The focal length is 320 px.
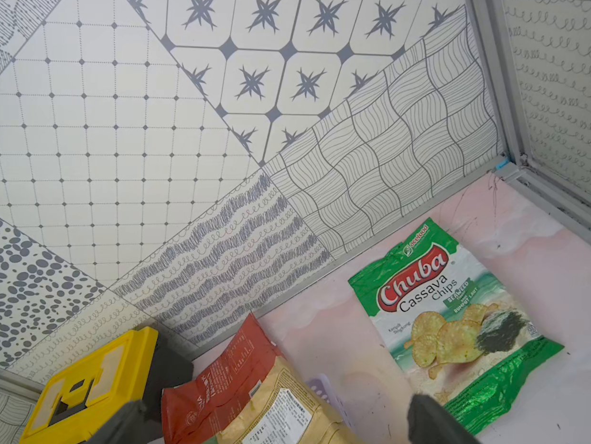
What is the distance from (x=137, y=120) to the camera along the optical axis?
0.491 m

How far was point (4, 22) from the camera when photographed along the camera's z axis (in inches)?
15.62

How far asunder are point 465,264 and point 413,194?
19.6 cm

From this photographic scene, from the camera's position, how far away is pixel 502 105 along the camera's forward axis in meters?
0.577

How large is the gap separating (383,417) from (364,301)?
7.18 inches

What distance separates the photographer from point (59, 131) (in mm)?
475

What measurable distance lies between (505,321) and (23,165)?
0.735 m

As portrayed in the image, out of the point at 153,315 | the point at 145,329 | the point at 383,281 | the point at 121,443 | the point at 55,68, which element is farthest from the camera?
the point at 153,315

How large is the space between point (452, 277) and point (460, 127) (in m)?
0.263

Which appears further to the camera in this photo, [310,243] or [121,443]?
[310,243]

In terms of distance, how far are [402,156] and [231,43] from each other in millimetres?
353

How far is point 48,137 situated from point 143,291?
13.11 inches

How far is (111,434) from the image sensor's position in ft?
0.243

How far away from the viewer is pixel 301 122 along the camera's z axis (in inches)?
21.52

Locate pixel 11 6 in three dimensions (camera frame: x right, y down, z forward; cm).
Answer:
(-36.1, -25.4, 39.0)

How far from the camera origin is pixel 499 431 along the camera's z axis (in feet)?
1.275

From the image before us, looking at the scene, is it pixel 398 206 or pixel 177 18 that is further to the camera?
pixel 398 206

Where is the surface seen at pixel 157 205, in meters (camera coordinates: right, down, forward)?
(-0.254, -0.027, 0.573)

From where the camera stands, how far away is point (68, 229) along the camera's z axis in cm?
56.5

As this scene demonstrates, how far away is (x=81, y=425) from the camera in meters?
0.579

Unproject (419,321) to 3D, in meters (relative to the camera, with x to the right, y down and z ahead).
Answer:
(0.193, 0.145, 0.511)

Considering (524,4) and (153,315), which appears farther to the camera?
(153,315)

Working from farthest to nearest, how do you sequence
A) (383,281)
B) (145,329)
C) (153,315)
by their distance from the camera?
(153,315), (145,329), (383,281)
